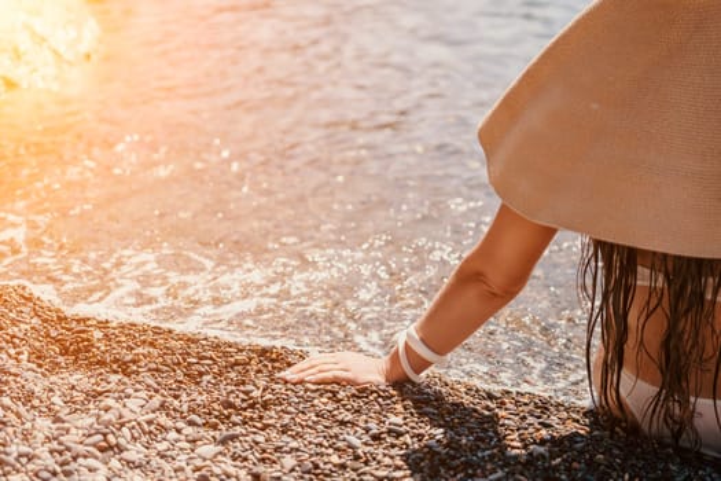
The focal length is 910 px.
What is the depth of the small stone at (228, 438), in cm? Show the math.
Edges: (215, 442), (240, 432)
Physical span ~ 8.7 cm
Apparent span = sqrt((240 - 215)**2 + (442 - 432)**2) = 27 px
Distance from the camera = focal length * physical span / apparent span = 910 * 8.7 / 27 = 293.2 cm
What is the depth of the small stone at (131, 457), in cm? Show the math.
Edges: (120, 454), (143, 459)
Physical span ~ 7.3 cm
Apparent span = sqrt((143 - 120)**2 + (459 - 454)**2) = 24 px
Distance from the camera = focal length * physical span / apparent span = 910 * 7.3 / 24 = 276.8 cm
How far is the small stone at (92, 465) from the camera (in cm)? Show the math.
Edges: (81, 461), (104, 468)
Physical span ~ 7.5 cm
Apparent span = sqrt((104 - 81)**2 + (468 - 461)**2) = 24 px
Distance from the camera = focal length * physical span / apparent span = 910 * 7.5 / 24 = 284.4 cm
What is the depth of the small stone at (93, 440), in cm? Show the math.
Edges: (83, 444), (103, 436)
Physical span ~ 6.6 cm
Apparent span = sqrt((103 - 83)**2 + (444 - 436)**2) = 22 px
Distance from the camera = focal length * physical span / apparent span = 910 * 6.6 / 22 = 273.0 cm
